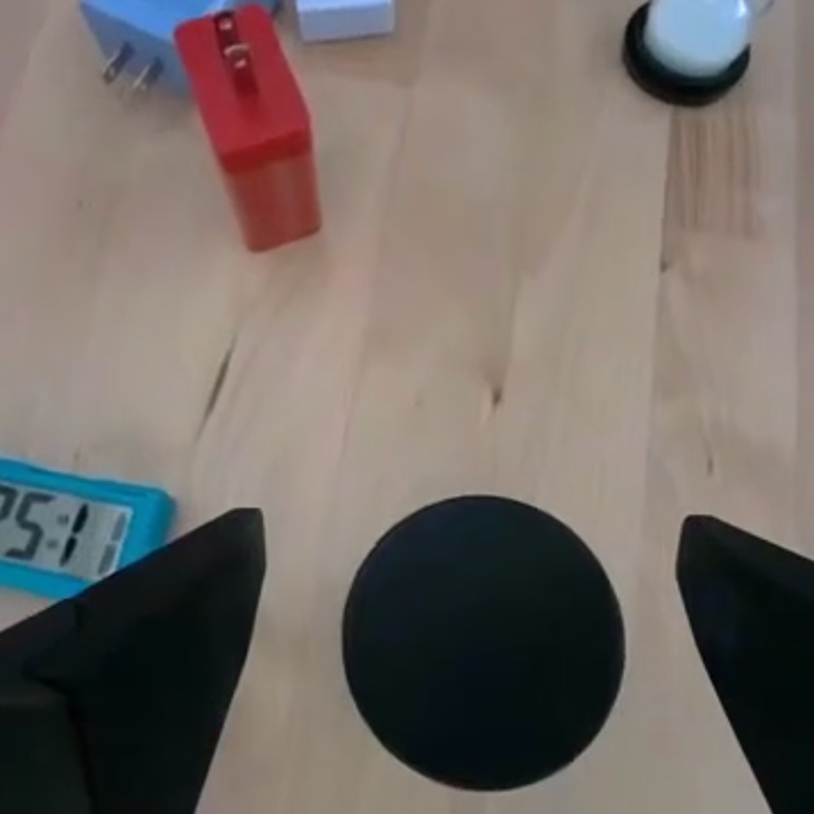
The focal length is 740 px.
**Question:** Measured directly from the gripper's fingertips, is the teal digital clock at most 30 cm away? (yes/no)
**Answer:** yes

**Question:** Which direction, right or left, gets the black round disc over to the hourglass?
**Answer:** right

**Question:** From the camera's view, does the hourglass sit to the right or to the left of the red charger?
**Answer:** right

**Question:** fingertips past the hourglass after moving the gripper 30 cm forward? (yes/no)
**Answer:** yes

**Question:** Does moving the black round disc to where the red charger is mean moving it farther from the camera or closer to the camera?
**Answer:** farther

